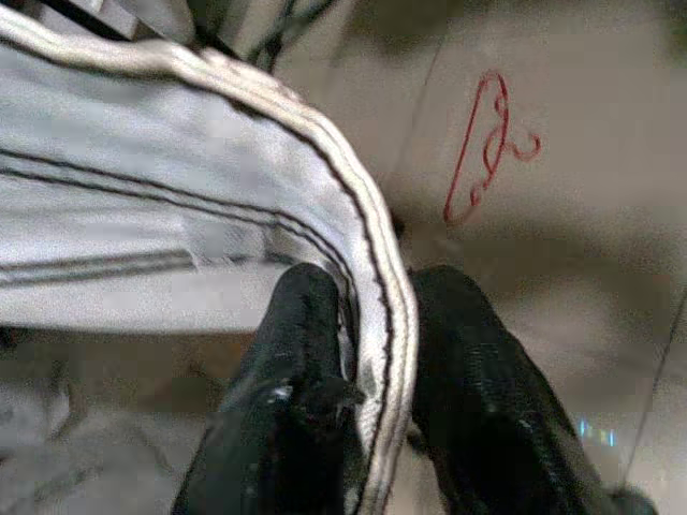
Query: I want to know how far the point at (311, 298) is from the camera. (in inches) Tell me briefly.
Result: The point at (311, 298) sits about 2.9 inches away.
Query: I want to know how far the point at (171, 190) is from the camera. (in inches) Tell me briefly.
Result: The point at (171, 190) sits about 3.8 inches away.
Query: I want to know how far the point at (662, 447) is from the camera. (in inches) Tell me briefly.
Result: The point at (662, 447) sits about 22.6 inches away.
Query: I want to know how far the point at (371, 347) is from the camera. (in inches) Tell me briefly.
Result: The point at (371, 347) sits about 2.7 inches away.
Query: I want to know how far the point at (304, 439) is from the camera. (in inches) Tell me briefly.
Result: The point at (304, 439) sits about 2.3 inches away.
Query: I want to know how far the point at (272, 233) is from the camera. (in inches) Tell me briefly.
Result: The point at (272, 233) sits about 4.0 inches away.
